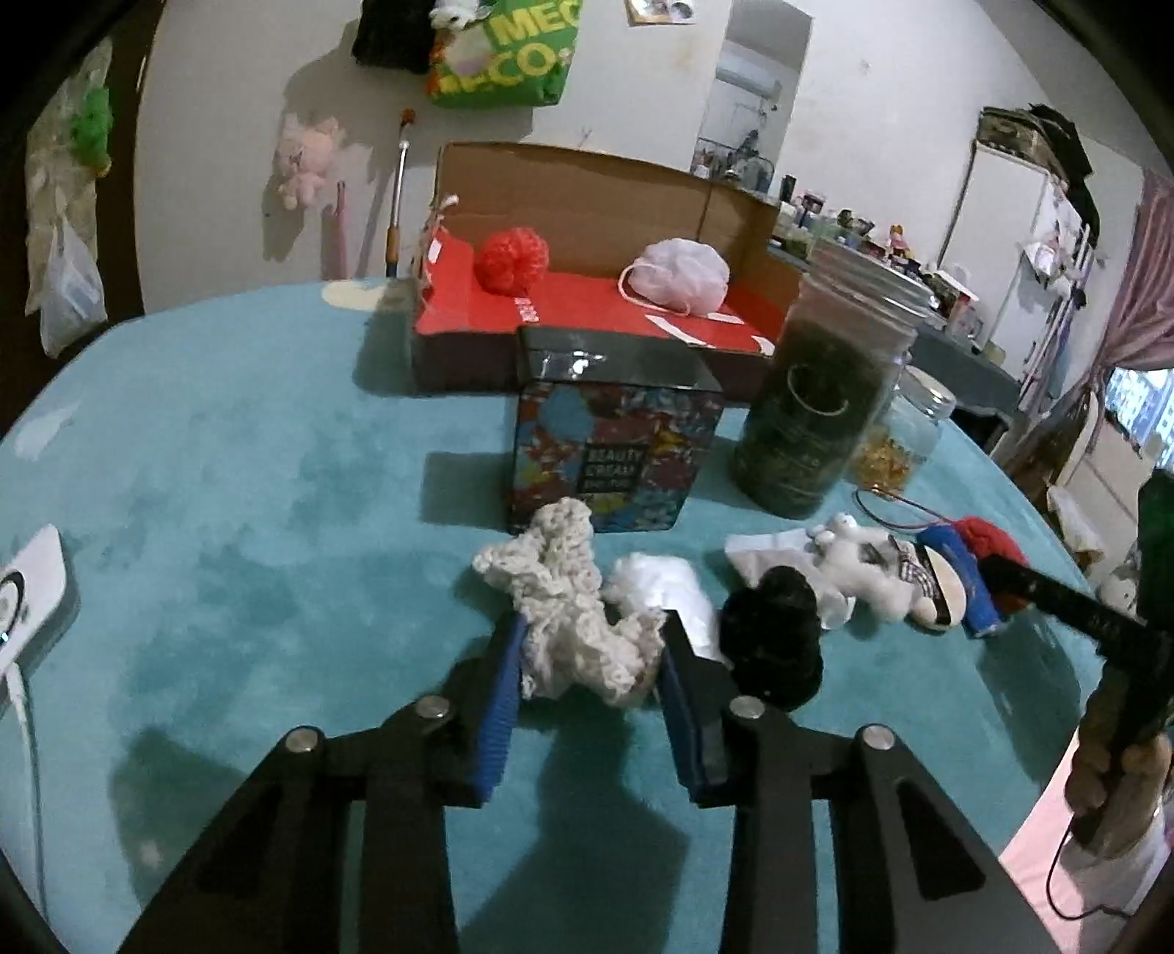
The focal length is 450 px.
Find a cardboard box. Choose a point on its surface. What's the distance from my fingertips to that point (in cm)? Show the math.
Where the fingertips would meet: pixel (587, 626), depth ≈ 13.1 cm
Cardboard box: pixel (617, 415), depth ≈ 13.5 cm
Ahead = object depth − fingertip depth = 13.5 − 13.1 = 0.4 cm
Right of the fingertips ≈ 0.9 cm
Down from the fingertips ≈ -6.3 cm
Distance = √(ahead² + right² + down²) = √(0.4² + 0.9² + (-6.3)²) = 6.4 cm
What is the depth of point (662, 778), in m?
0.108
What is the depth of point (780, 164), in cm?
103.3
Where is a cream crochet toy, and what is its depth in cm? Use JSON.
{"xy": [548, 571], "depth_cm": 12.9}
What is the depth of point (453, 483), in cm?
17.7
